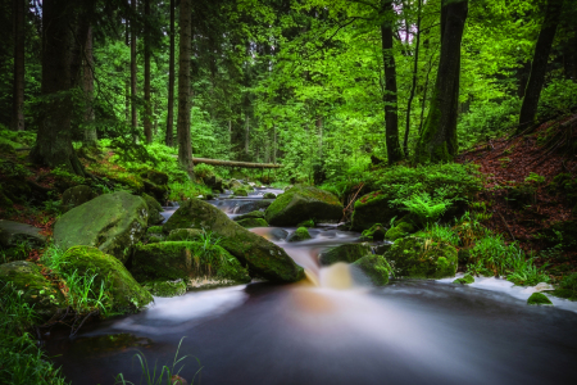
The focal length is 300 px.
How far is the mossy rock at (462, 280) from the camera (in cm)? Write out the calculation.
Edges: (452, 281), (474, 278)
Actual size ≈ 34.8 cm
Apparent size = √((474 - 452)² + (281 - 278)²) = 22 px
Distance = focal length × actual size / apparent size = 300 × 34.8 / 22 = 474.5 cm
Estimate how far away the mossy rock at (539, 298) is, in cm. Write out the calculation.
Edges: (527, 301), (551, 301)
Actual size ≈ 31.4 cm
Apparent size = 551 - 527 = 24 px
Distance = focal length × actual size / apparent size = 300 × 31.4 / 24 = 392.5 cm
